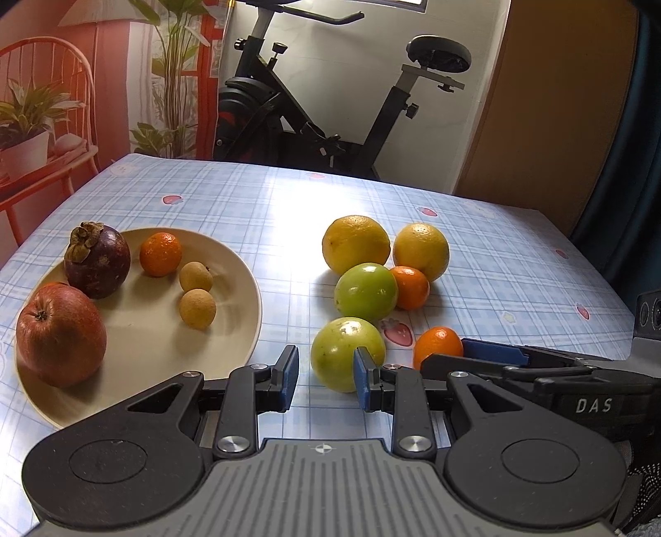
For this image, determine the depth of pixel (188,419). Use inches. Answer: The camera is 2.8 in from pixel (188,419).
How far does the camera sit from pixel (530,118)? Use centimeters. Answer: It's roughly 49.0 cm from the lens.
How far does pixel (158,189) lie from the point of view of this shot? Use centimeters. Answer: It's roughly 36.1 cm from the lens.
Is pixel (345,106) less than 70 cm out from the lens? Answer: No
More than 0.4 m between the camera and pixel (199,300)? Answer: No
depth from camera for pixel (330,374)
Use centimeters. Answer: About 17.4 cm.
